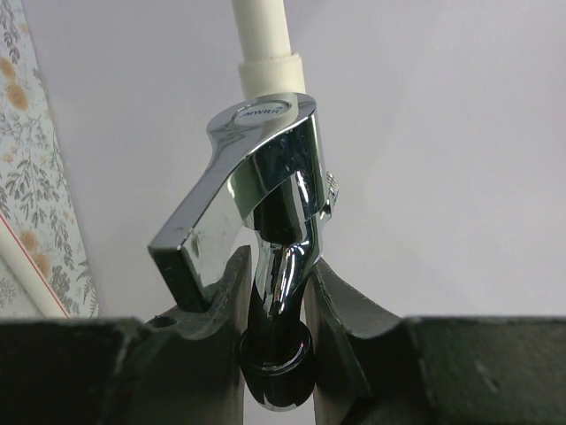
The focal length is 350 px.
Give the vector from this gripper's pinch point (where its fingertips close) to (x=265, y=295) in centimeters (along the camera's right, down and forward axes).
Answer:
(-0.3, 0.9, -3.8)

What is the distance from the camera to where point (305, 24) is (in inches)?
22.44

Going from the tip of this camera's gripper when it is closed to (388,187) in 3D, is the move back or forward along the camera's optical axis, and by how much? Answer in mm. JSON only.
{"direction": "forward", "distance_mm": 451}

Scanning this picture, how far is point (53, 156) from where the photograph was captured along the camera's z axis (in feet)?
1.884

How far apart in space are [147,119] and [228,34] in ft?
0.648

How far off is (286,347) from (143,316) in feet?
1.976

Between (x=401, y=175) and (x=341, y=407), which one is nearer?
(x=341, y=407)

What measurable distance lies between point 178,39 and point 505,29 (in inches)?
21.33

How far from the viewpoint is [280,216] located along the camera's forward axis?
108mm

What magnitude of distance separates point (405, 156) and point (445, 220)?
0.443 feet

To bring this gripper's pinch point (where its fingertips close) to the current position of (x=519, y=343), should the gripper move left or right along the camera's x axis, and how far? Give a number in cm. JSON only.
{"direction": "right", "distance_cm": 2.5}

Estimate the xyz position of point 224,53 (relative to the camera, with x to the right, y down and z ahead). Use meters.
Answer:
(-0.096, -0.269, 0.579)

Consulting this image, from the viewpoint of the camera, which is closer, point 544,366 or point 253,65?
point 544,366

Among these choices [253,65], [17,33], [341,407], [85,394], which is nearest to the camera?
[85,394]

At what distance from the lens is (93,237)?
615 mm

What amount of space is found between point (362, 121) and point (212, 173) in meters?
0.540

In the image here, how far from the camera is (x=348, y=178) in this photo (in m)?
0.599

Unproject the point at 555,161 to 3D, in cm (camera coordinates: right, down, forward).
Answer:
(47.4, -9.0, 59.2)

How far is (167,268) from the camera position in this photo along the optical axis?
0.076m

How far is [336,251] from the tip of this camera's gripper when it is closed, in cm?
48.1

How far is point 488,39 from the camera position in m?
0.566

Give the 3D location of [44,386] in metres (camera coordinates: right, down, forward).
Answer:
(-0.021, 0.015, 0.030)

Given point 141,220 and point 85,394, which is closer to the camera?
point 85,394

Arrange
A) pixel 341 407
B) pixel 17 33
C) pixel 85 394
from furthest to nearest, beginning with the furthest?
pixel 17 33 > pixel 341 407 > pixel 85 394

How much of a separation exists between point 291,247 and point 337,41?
21.79 inches

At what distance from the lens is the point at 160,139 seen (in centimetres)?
59.7

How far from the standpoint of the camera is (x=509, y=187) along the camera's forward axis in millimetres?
599
